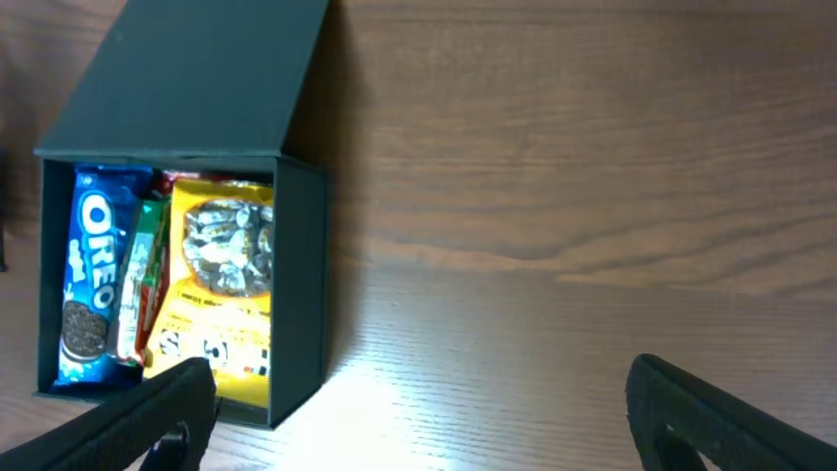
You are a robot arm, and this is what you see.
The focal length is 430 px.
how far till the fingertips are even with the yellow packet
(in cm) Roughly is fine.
17
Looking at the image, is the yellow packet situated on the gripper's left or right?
left
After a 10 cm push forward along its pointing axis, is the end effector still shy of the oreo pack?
Yes
